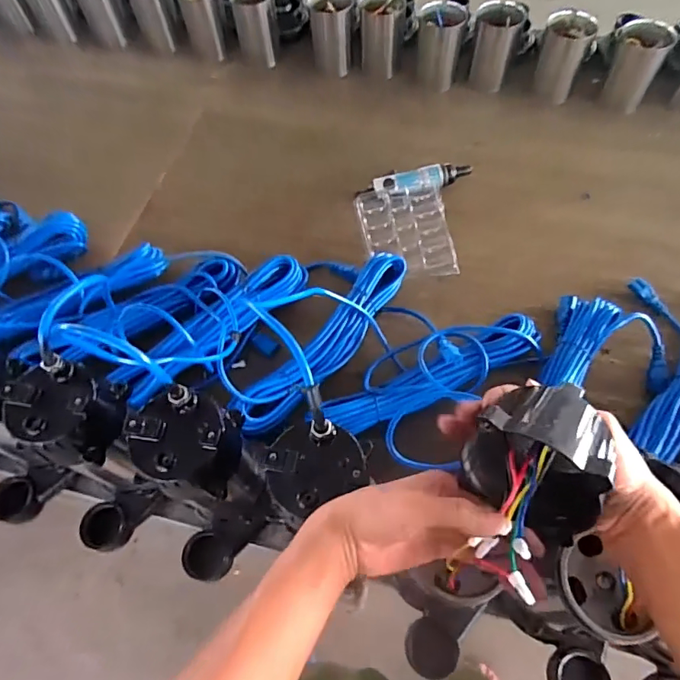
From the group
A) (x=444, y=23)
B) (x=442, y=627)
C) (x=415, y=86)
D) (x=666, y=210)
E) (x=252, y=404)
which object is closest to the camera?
(x=442, y=627)

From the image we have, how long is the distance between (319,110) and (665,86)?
705mm

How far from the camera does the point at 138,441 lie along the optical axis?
1.416 feet

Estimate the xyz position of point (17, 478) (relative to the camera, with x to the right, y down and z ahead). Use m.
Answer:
(-0.413, 0.177, 0.632)

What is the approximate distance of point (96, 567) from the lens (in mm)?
1339

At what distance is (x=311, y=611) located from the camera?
342mm

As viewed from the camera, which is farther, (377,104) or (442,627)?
(377,104)

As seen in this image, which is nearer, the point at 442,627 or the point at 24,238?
the point at 442,627

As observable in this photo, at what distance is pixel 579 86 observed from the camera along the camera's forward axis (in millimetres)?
1037

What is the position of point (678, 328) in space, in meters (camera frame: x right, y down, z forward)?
(0.504, -0.018, 0.729)

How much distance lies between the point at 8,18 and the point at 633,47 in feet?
4.879

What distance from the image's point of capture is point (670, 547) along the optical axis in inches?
13.91

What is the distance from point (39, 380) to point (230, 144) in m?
0.603

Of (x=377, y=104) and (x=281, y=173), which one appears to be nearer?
(x=281, y=173)

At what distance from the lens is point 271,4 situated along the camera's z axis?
3.466 ft

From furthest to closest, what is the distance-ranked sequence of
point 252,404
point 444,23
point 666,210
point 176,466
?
point 444,23 → point 666,210 → point 252,404 → point 176,466

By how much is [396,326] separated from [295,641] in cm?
49.7

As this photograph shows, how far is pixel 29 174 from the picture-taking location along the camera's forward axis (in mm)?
1022

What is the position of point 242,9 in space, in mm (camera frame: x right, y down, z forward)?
(-208, -704, 1050)

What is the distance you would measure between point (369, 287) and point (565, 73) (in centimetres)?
65.5

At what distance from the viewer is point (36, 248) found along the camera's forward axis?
80.7 centimetres

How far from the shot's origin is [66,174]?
102.4 centimetres

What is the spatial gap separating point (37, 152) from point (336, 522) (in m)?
1.082
